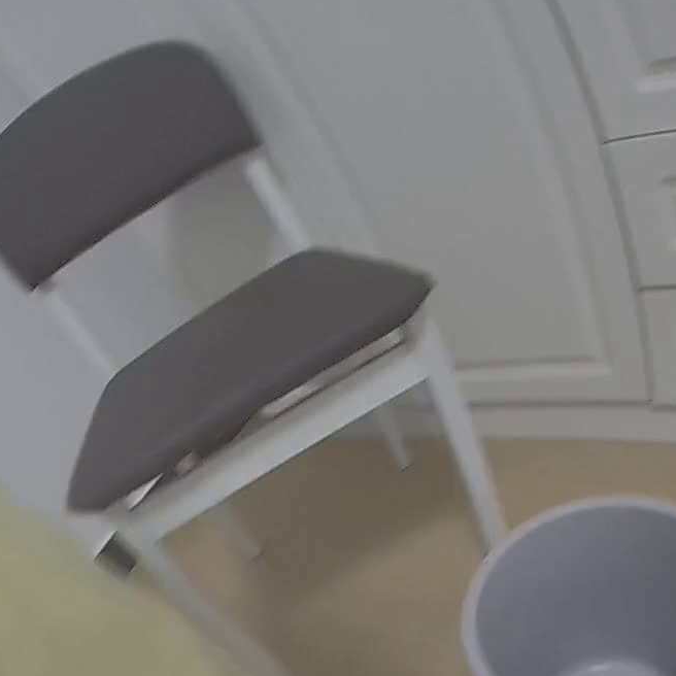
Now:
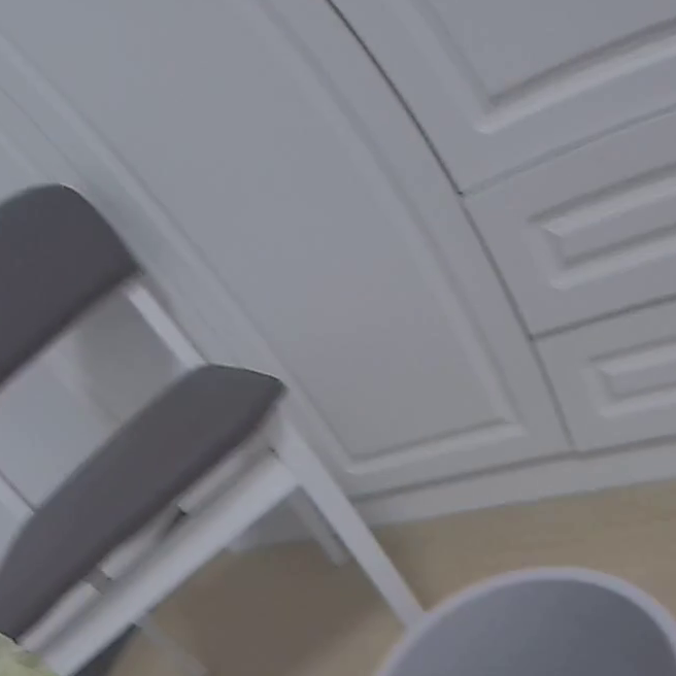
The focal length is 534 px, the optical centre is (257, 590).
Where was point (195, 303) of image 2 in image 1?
[309, 184]
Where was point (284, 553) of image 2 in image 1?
[351, 448]
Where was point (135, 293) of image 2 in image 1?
[253, 165]
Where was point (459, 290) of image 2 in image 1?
[582, 227]
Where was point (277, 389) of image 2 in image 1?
[427, 284]
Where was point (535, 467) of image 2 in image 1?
[611, 408]
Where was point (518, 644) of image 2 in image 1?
[600, 562]
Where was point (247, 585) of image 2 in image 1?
[302, 475]
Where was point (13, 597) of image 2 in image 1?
[133, 448]
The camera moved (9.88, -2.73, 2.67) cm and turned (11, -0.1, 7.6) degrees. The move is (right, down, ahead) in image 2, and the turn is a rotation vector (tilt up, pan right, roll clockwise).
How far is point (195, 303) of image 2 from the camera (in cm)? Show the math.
Same point in image 1: (309, 184)
Lens distortion: too large to triangulate
Estimated depth ≈ 72.0 cm
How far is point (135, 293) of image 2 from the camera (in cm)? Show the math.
Same point in image 1: (253, 165)
Lens distortion: too large to triangulate
Estimated depth ≈ 67.3 cm
